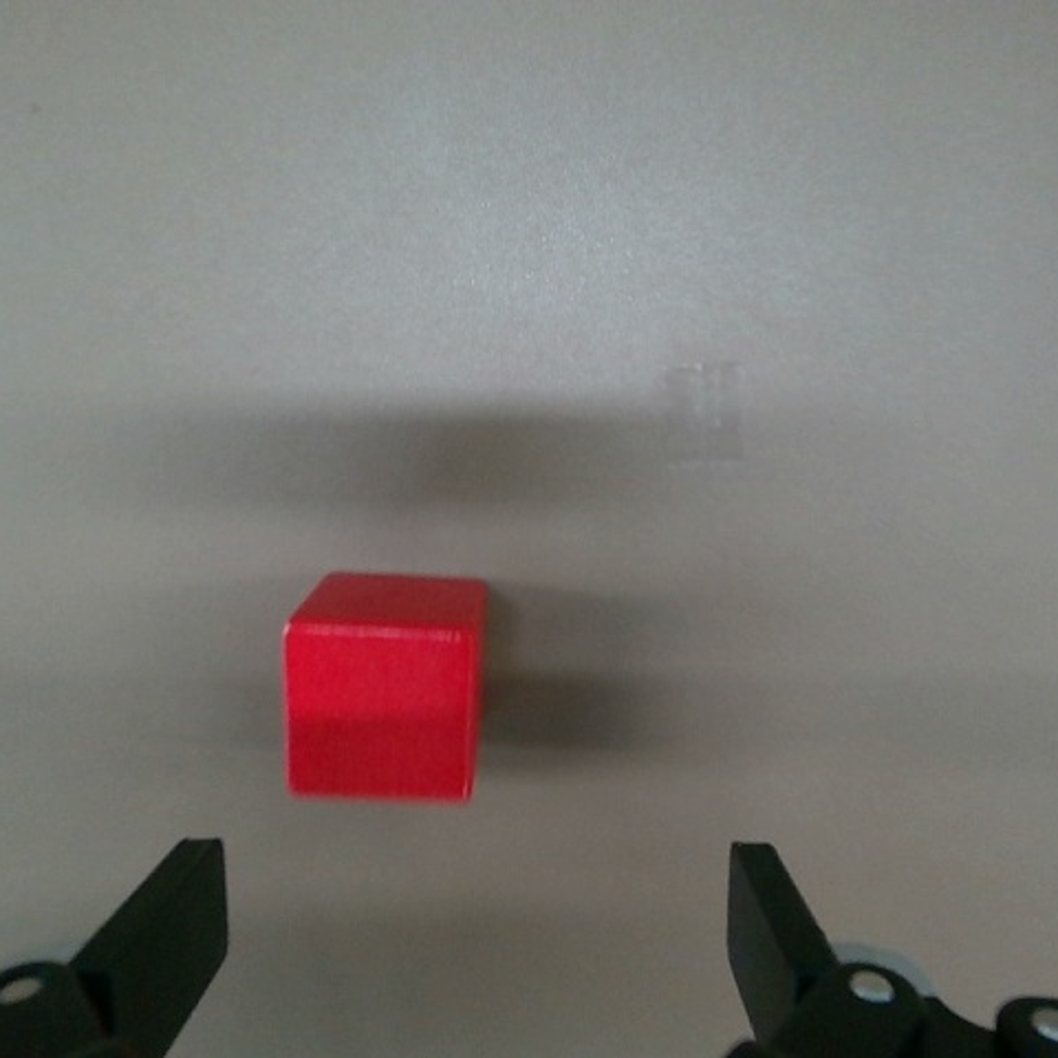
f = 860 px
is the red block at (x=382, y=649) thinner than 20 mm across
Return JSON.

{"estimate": false}

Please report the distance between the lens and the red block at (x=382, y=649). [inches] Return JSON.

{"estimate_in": 9}

